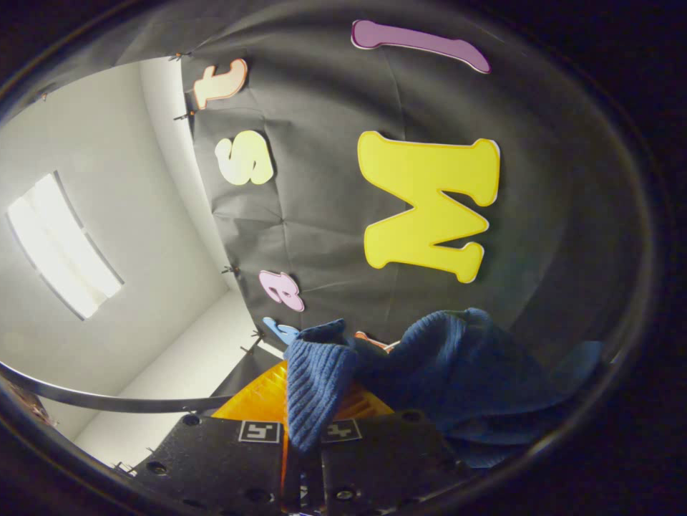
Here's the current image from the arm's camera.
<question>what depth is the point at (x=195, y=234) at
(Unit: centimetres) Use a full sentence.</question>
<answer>The distance between the lens and the point at (x=195, y=234) is 200.7 cm.</answer>
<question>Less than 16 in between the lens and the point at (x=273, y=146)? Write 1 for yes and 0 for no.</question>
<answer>0</answer>
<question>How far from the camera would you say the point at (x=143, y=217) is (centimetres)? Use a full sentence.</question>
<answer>The camera sees the point at (x=143, y=217) at a depth of 145.8 cm.</answer>
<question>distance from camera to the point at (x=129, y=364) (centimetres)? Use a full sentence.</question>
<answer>The point at (x=129, y=364) lies at roughly 134.1 cm from the camera.</answer>
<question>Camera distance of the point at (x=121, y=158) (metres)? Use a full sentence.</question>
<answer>The depth of the point at (x=121, y=158) is 1.084 m.</answer>
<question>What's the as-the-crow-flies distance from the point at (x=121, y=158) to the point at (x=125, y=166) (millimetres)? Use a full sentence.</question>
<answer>The point at (x=125, y=166) lies at a distance from the point at (x=121, y=158) of about 108 mm.</answer>
